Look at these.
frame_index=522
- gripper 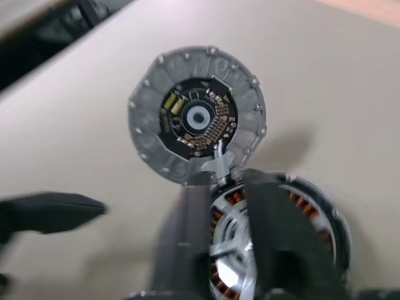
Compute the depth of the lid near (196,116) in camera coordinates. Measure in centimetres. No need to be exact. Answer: Around 15 cm.
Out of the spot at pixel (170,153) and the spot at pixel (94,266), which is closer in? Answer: I'd say the spot at pixel (170,153).
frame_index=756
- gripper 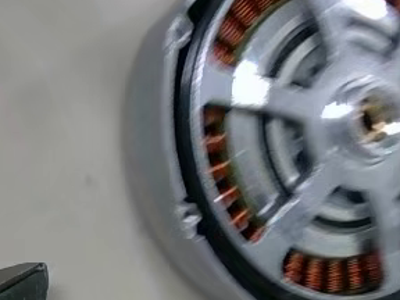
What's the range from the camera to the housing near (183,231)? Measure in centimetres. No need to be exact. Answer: The housing near (183,231) sits about 12 cm away.
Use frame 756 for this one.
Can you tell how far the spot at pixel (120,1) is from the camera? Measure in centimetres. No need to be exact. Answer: 14 cm, roughly.
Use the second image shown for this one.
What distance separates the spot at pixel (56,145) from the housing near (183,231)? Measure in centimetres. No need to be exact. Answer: Around 4 cm, point to point.
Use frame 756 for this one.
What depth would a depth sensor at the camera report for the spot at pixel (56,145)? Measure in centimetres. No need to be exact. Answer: 13 cm.
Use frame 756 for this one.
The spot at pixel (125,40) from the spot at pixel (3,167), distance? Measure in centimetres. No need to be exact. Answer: 4 cm
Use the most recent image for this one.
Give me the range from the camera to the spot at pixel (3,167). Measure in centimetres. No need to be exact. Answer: It's 12 cm away.
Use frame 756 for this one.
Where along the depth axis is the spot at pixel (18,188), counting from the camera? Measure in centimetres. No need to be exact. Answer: About 12 cm from the camera.
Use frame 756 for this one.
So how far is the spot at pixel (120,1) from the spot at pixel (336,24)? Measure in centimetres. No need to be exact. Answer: About 5 cm, straight-line.
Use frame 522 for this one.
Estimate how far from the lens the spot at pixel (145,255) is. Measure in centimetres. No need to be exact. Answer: I'd say 18 cm.
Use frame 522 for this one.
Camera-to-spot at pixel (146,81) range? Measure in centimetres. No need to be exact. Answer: 14 cm, roughly.
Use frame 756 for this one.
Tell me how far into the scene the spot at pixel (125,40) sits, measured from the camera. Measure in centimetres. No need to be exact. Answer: I'd estimate 14 cm.
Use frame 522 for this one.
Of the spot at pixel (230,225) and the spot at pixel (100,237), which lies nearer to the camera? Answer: The spot at pixel (230,225) is the nearer one.
